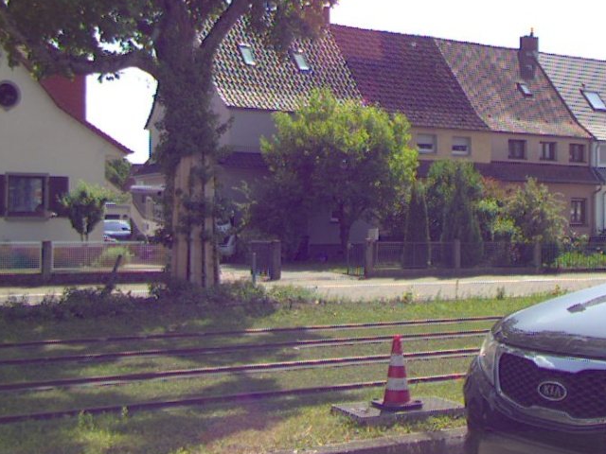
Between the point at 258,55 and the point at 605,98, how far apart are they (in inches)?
794

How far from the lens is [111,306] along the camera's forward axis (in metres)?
13.9

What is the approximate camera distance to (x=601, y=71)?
5012 centimetres

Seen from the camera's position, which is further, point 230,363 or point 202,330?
point 202,330

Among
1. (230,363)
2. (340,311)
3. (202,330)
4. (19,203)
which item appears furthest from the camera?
(19,203)

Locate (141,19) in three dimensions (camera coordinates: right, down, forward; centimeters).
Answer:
(-309, -384, 1794)

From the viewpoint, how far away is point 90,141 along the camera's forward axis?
1146 inches

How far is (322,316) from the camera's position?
14096mm

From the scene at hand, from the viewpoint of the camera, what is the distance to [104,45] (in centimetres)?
1588

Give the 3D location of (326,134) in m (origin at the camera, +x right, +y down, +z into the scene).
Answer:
(0.83, -3.10, 32.34)

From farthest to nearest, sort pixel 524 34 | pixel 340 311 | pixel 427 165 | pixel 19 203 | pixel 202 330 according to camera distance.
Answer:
1. pixel 524 34
2. pixel 427 165
3. pixel 19 203
4. pixel 340 311
5. pixel 202 330

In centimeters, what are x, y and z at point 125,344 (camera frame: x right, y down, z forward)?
(-202, 129, 1076)

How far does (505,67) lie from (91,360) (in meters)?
39.9

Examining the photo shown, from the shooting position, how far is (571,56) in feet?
164

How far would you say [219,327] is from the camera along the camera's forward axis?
12779mm

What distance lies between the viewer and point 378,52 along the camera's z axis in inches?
1684

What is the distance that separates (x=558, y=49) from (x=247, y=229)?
83.2 ft

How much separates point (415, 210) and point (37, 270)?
11326 mm

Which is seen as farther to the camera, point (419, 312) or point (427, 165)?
point (427, 165)

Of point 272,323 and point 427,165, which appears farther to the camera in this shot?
point 427,165

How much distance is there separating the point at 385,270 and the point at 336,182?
21.4 feet

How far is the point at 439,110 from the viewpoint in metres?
41.4

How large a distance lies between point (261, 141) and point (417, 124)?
365 inches
